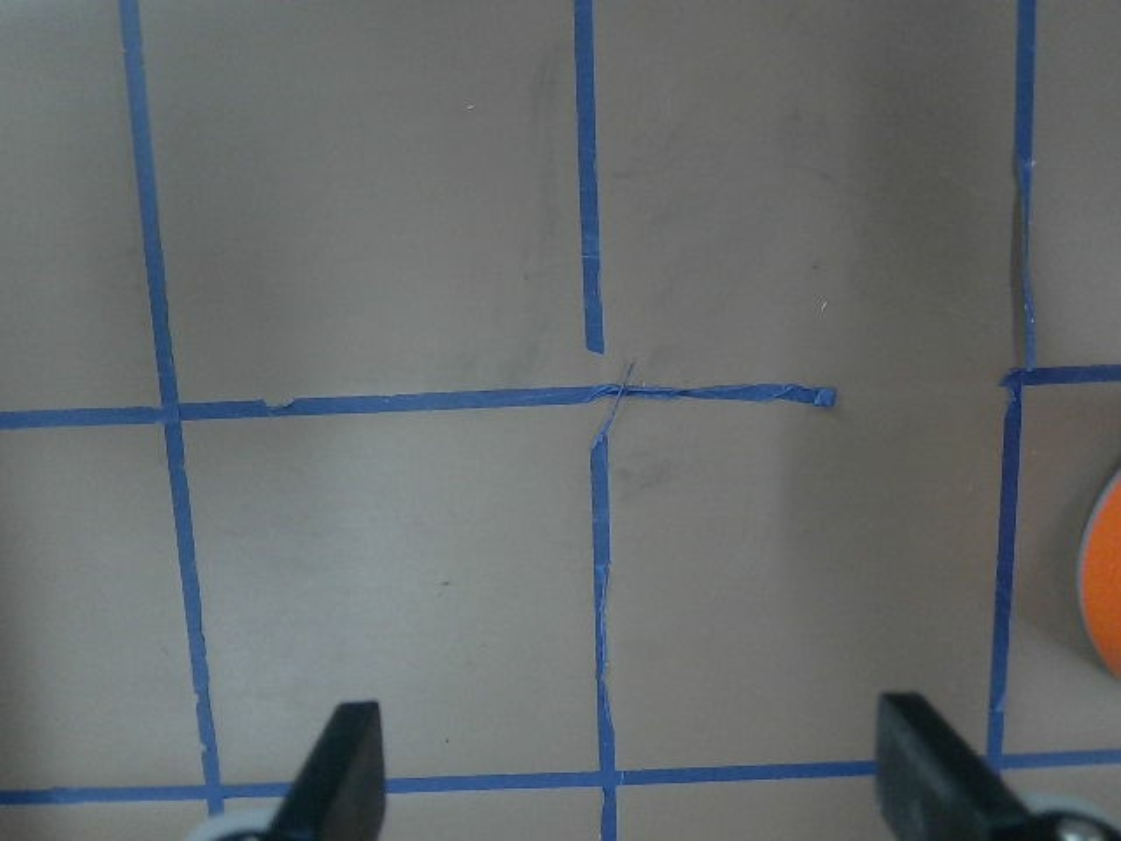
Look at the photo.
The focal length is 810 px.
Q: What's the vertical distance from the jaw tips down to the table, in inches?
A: I'd estimate 12.4 inches.
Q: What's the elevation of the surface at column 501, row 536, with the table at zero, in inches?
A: Its height is 0.0 inches.
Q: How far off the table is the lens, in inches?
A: The camera is at 18.3 inches.
